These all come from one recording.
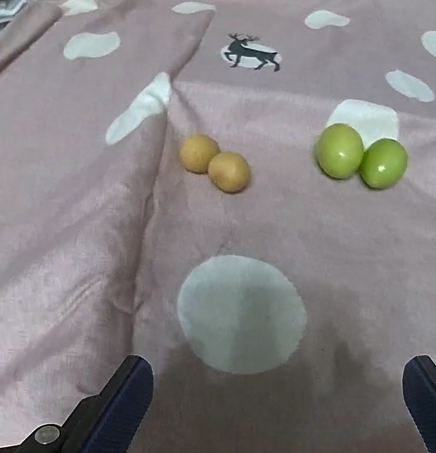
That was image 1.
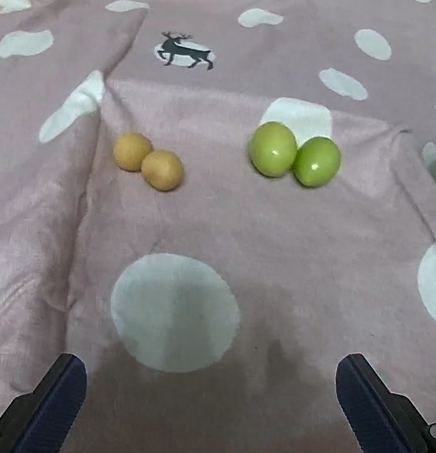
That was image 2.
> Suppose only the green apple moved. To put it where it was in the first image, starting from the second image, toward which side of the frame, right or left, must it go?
right
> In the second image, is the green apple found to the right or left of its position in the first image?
left
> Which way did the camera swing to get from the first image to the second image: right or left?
right
